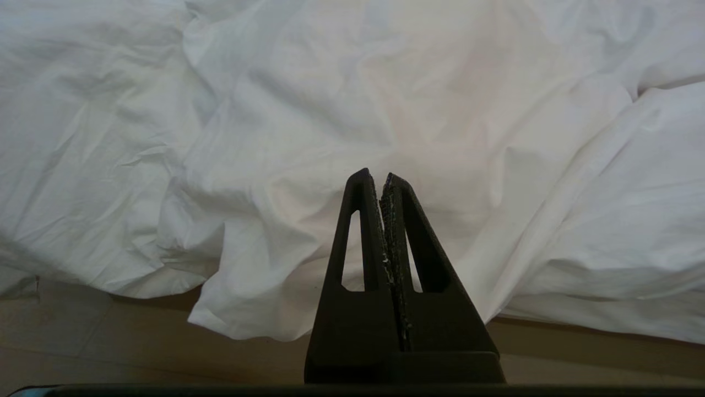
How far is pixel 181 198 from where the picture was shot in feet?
0.877

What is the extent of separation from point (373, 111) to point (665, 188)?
0.225m

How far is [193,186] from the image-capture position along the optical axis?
223 millimetres

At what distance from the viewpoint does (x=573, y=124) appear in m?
0.293

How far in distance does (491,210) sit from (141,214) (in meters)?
0.321

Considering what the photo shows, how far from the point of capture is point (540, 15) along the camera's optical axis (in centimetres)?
33.1

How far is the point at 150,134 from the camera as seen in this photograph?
0.344 m

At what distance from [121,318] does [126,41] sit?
0.731m

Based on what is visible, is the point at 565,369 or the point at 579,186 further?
the point at 565,369

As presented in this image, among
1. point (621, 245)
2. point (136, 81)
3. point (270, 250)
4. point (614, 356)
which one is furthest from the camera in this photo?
point (614, 356)

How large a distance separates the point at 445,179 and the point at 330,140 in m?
0.079

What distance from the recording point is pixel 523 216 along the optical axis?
27.3 centimetres

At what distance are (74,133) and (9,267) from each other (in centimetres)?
16.2

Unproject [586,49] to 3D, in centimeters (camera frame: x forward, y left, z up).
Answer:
(32.8, -21.6, 13.9)

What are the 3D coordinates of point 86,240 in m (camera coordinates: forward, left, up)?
(0.342, 0.261, -0.040)

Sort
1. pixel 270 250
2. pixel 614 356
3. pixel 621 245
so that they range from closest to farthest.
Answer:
pixel 270 250 → pixel 621 245 → pixel 614 356

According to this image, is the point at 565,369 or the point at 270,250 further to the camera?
the point at 565,369

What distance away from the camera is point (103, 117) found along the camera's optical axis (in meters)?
0.338

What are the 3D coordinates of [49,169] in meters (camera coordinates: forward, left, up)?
(0.327, 0.284, 0.028)

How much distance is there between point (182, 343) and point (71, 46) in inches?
26.14

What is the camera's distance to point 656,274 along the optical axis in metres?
0.242

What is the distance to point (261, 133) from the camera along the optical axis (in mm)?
222

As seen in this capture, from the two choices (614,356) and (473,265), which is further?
(614,356)
